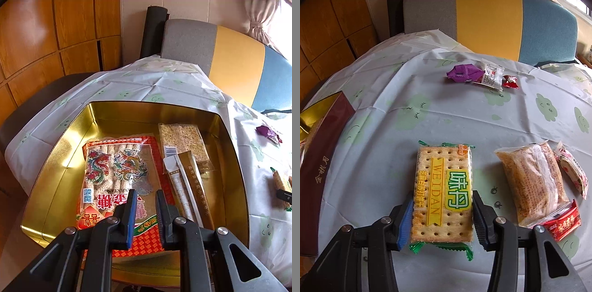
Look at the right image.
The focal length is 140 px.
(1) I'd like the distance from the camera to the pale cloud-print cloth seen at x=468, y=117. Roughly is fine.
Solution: The distance between the lens and the pale cloud-print cloth seen at x=468, y=117 is 18 cm.
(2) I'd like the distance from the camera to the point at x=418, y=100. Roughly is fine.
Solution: The distance between the lens and the point at x=418, y=100 is 20 cm.
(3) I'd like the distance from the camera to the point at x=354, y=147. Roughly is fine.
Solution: The distance between the lens and the point at x=354, y=147 is 17 cm.
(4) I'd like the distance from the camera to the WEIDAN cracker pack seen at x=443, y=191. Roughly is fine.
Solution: The distance between the lens and the WEIDAN cracker pack seen at x=443, y=191 is 11 cm.
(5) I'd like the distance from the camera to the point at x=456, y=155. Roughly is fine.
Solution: The distance between the lens and the point at x=456, y=155 is 13 cm.
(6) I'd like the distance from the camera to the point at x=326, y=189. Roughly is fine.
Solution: The distance between the lens and the point at x=326, y=189 is 14 cm.
